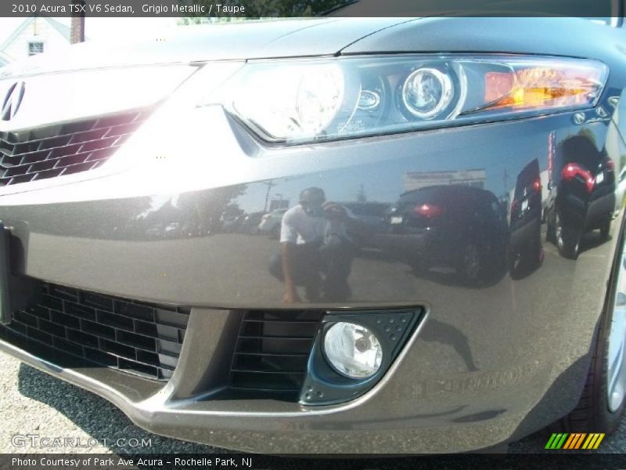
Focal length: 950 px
1. How far do you reckon the black mesh grille located at column 273, row 351 is from the fog light housing located at column 352, row 350, in metres?
Approximately 0.12 m
2. how wide is the black mesh grille located at column 273, row 351, more than 0.09 m? True or false?
True
3. how wide would u say the fog light housing located at column 352, row 350 is
(Unit: metres)
Approximately 0.09 m
